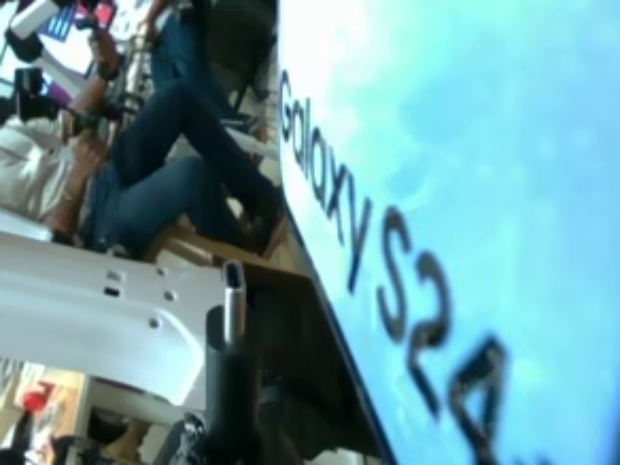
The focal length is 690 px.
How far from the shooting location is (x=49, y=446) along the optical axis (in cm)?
139.0

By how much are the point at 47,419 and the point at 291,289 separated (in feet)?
4.261

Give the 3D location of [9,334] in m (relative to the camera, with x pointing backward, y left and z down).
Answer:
(-0.331, 0.149, 0.051)

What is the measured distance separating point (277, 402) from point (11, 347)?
0.139 meters

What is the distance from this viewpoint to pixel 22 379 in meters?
1.726

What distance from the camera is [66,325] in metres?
0.335

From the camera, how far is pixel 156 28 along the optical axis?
2974 millimetres

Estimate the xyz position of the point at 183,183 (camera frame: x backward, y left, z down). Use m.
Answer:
(-1.810, 0.339, -0.130)

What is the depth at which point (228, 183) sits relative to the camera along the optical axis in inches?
79.54

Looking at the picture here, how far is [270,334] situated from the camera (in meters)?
0.366

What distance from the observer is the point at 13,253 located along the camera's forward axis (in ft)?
1.098

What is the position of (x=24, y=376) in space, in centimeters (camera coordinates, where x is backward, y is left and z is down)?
(-172.4, 73.5, 37.1)

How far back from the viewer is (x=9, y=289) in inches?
12.63

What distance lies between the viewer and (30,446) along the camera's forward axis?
57.90 inches
